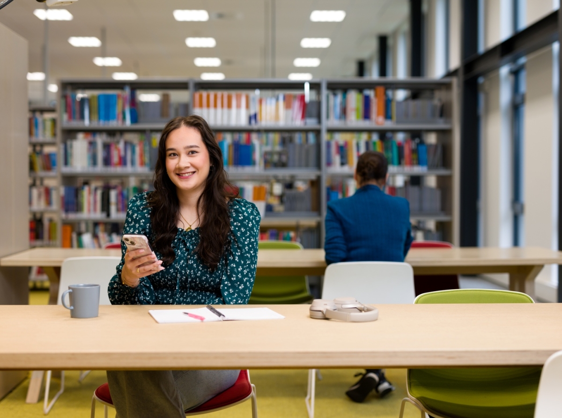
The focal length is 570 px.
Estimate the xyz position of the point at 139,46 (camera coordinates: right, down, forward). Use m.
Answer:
(-2.52, -2.88, 10.06)

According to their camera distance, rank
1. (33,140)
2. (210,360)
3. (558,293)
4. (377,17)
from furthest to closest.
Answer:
1. (377,17)
2. (33,140)
3. (558,293)
4. (210,360)

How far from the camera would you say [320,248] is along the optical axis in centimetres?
515

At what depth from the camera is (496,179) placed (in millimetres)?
6547

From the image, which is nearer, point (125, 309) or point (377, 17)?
point (125, 309)

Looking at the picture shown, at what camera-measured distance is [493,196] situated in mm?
6656

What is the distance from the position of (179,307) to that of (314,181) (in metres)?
3.59

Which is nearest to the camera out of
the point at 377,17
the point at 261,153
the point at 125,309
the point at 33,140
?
the point at 125,309

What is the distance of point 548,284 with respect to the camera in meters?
5.39

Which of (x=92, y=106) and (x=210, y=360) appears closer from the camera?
(x=210, y=360)

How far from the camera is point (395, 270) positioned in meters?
2.53

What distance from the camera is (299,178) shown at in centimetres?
546

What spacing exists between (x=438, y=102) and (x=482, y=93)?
6.42 feet

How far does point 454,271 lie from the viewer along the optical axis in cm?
330

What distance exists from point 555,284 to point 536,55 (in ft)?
7.26

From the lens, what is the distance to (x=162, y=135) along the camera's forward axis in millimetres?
2025

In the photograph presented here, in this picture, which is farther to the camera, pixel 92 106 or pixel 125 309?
pixel 92 106

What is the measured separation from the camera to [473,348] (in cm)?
126

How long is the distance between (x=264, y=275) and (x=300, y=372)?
65 centimetres

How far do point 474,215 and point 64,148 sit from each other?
4.56 m

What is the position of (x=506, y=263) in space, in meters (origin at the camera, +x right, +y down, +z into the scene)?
(1.24, 0.30, 3.11)

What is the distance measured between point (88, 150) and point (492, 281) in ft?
15.2

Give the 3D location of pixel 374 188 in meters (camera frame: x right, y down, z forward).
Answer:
(0.49, -0.11, 2.97)
